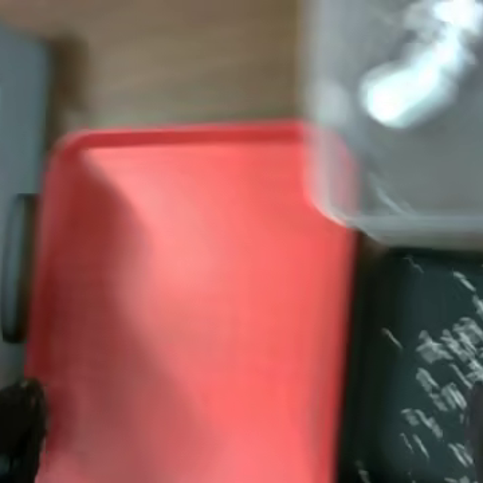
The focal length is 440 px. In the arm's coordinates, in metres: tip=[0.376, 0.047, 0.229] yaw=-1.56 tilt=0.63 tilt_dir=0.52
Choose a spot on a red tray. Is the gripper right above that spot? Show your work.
Red tray: at (189, 309)
Spot straight below the gripper: (366, 322)
Gap right in the picture: about -0.146 m
Gap up in the picture: about 0.007 m
Picture right, in the arm's axes = (cos(yaw), sin(yaw)) = (cos(-1.56), sin(-1.56)) = (0.011, -1.000)
Picture up, in the arm's axes = (-sin(yaw), cos(yaw)) = (1.000, 0.011)
Move = gap right * picture right + gap up * picture up = -0.146 * (0.011, -1.000) + 0.007 * (1.000, 0.011) = (0.005, 0.146) m
Target = tip + move = (0.376, 0.047) + (0.005, 0.146) = (0.381, 0.193) m
Distance to move = sqrt(0.005^2 + 0.146^2) = 0.146 m
Lined up (within 0.02 m)? 0.146 >= 0.02, so no
